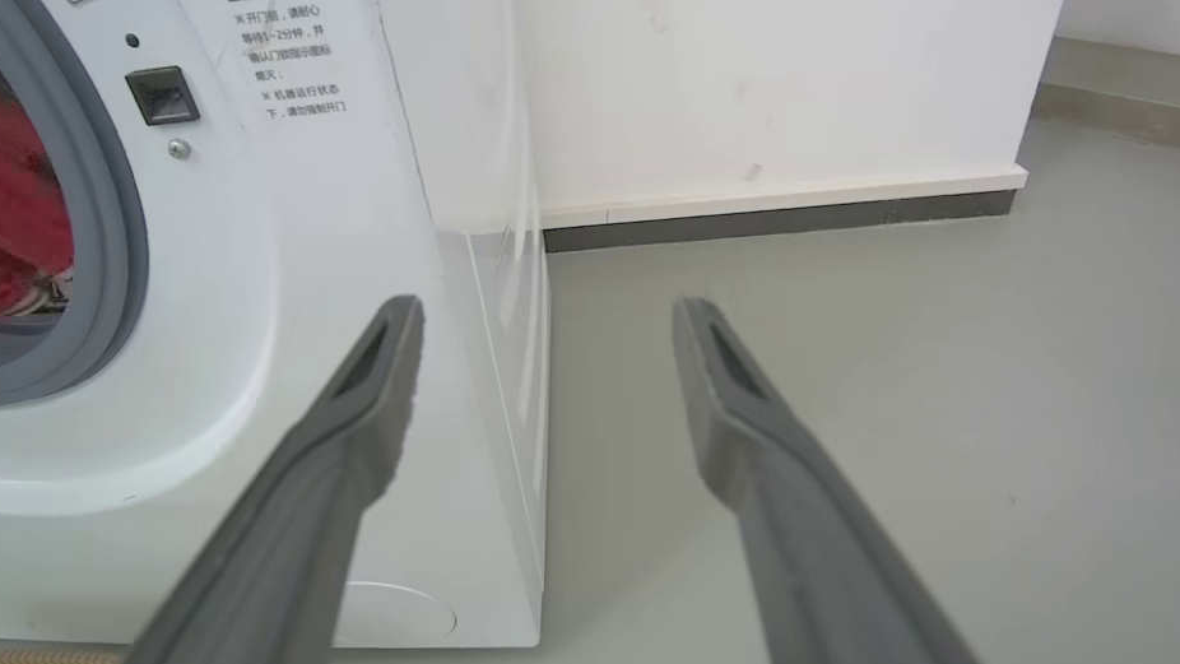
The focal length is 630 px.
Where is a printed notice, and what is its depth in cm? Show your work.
Position in the image: (278, 19)
Edge pixels: (237, 57), (330, 35)
Span in pixels = √((330 - 237)² + (57 - 35)²) = 96 px
Physical span ≈ 3.6 cm
Distance = focal length · physical span / span in pixels = 630 · 3.6 / 96 = 23.6 cm
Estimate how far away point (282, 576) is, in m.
0.07
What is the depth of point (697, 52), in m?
0.82
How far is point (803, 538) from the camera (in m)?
0.07
